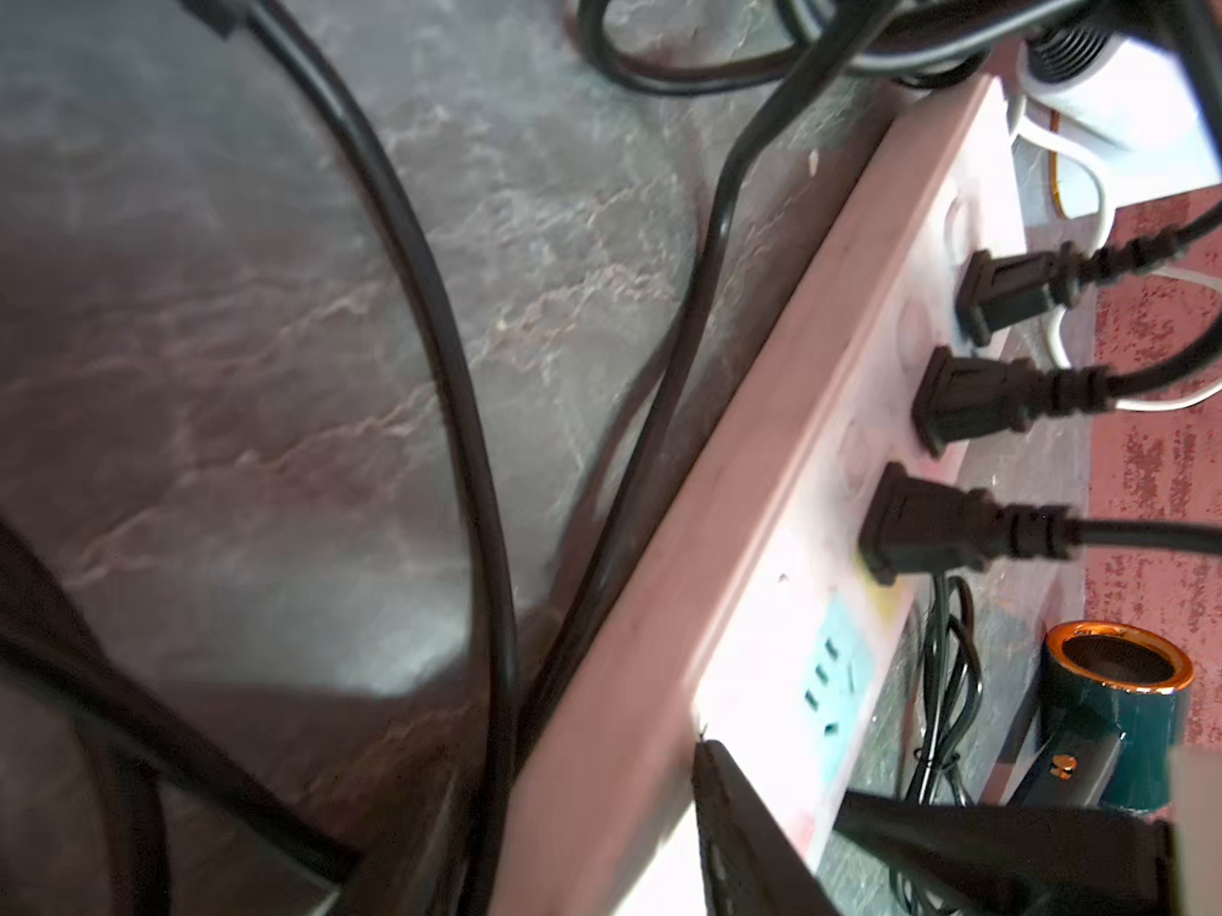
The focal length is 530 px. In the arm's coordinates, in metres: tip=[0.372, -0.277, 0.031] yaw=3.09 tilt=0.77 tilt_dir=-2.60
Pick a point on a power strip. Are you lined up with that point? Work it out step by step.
Power strip: pixel (741, 651)
Where the gripper would land if lowered vertically: (582, 769)
Gap right in the image ≈ 0.030 m
Gap up in the image ≈ 0.017 m
Image right, in the arm's axes = (cos(yaw), sin(yaw)) = (cos(3.09), sin(3.09)) = (-0.999, 0.052)
Image up, in the arm's axes = (-sin(yaw), cos(yaw)) = (-0.052, -0.999)
Move = gap right × image right + gap up × image up = 0.030 × (-0.999, 0.052) + 0.017 × (-0.052, -0.999) = (-0.031, -0.015) m
Goal = tip + move = (0.372, -0.277) + (-0.031, -0.015) = (0.341, -0.292) m
Distance to move = √((-0.031)² + (-0.015)²) = 0.034 m
Lined up (within 0.02 m)? 0.034 ≥ 0.02, so no
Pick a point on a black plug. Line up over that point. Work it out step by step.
Black plug: pixel (936, 526)
Where the gripper would land if lowered vertically: (582, 769)
Gap right in the image ≈ 0.087 m
Gap up in the image ≈ 0.036 m
Image right, in the arm's axes = (cos(yaw), sin(yaw)) = (cos(3.09), sin(3.09)) = (-0.999, 0.052)
Image up, in the arm's axes = (-sin(yaw), cos(yaw)) = (-0.052, -0.999)
Move = gap right × image right + gap up × image up = 0.087 × (-0.999, 0.052) + 0.036 × (-0.052, -0.999) = (-0.089, -0.031) m
Goal = tip + move = (0.372, -0.277) + (-0.089, -0.031) = (0.283, -0.308) m
Distance to move = √((-0.089)² + (-0.031)²) = 0.094 m
Lined up before the move (within 0.02 m)? 0.094 ≥ 0.02, so no
